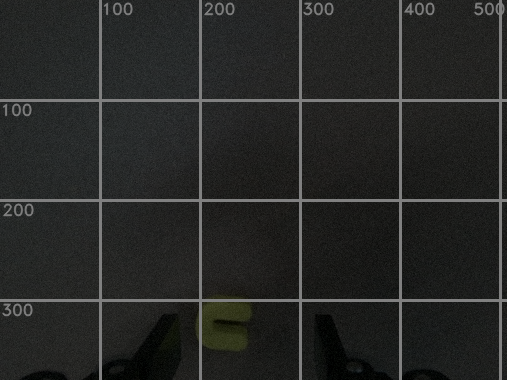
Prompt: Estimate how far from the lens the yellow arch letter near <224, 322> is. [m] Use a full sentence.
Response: The distance between the lens and the yellow arch letter near <224, 322> is 0.171 m.

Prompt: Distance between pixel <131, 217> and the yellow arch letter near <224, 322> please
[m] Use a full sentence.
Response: In the real scene, pixel <131, 217> and the yellow arch letter near <224, 322> are separated by 0.065 m, point to point.

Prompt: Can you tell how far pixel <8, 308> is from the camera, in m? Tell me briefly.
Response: Looking through the camera, pixel <8, 308> is about 0.165 m away.

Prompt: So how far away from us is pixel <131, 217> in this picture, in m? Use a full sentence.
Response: In this image, the depth of pixel <131, 217> is roughly 0.163 m.

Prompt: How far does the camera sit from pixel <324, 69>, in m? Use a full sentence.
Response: From the viewpoint of this photo, pixel <324, 69> is 0.160 m away.

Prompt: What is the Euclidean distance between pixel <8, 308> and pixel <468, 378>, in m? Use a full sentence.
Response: The direct distance between pixel <8, 308> and pixel <468, 378> works out to 0.225 m.

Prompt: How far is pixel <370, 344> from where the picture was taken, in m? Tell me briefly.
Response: The z-distance from the camera to pixel <370, 344> is 0.177 m.

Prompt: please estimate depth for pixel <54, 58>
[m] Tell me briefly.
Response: Measured from the camera, pixel <54, 58> is 0.154 m away.

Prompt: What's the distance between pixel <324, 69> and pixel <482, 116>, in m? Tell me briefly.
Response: Straight-line distance, pixel <324, 69> to pixel <482, 116>: 0.078 m.

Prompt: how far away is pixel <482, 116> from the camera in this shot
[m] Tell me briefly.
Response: Pixel <482, 116> is at a depth of 0.166 m.

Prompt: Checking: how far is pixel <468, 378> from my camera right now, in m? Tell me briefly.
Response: Measured from the camera, pixel <468, 378> is 0.182 m away.

